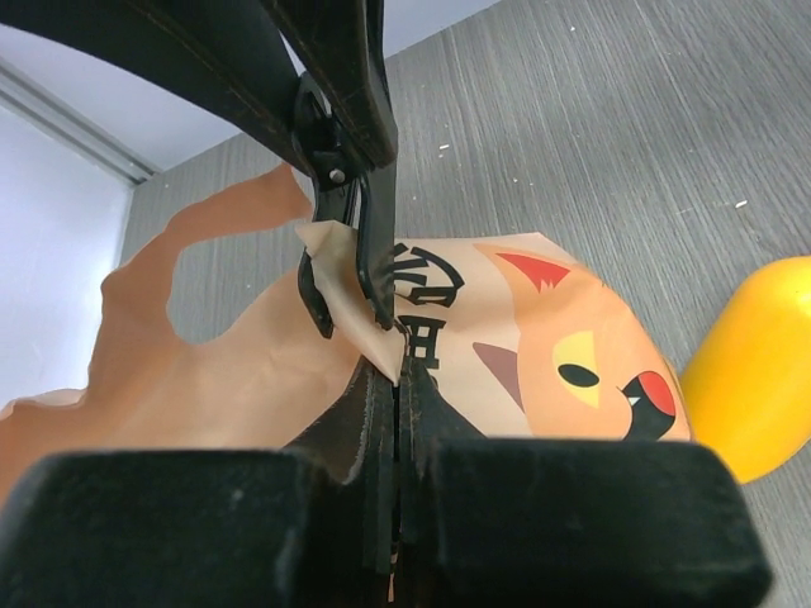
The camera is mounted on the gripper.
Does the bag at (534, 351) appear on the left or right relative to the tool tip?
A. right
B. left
A
